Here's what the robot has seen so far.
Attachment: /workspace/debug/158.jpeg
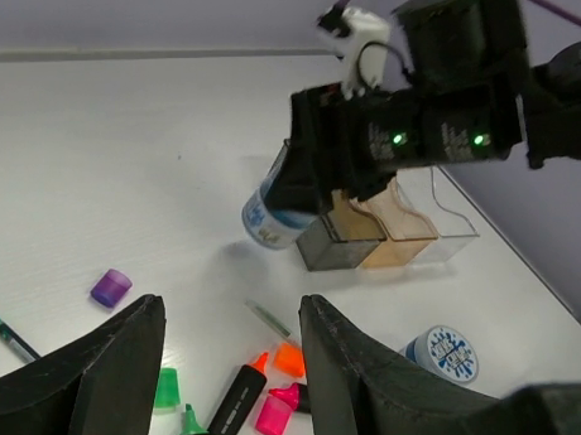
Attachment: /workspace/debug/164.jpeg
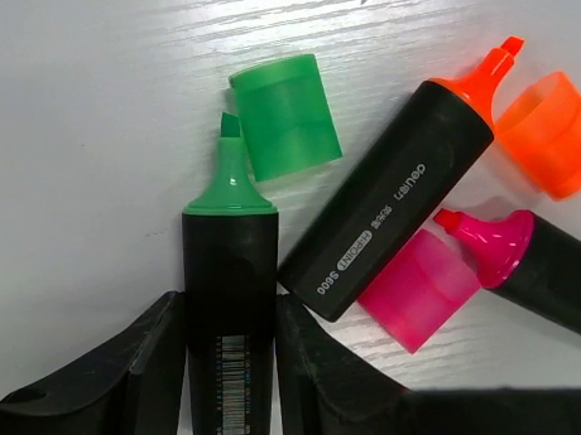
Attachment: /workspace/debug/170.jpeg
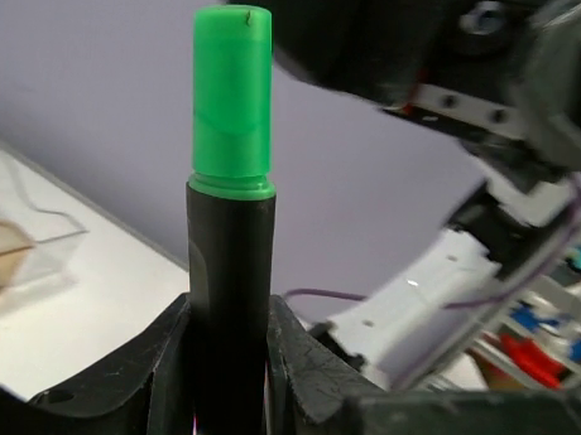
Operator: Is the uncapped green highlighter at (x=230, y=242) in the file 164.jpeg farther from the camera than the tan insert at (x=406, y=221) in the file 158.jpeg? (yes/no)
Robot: No.
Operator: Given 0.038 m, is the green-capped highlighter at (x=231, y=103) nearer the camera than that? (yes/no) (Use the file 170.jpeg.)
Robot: No.
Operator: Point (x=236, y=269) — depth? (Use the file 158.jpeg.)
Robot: Approximately 0.531 m.
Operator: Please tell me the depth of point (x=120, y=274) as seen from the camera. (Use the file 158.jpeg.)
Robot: Approximately 0.445 m.
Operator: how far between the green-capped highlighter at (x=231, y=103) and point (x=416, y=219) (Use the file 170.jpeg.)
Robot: Approximately 0.689 m.
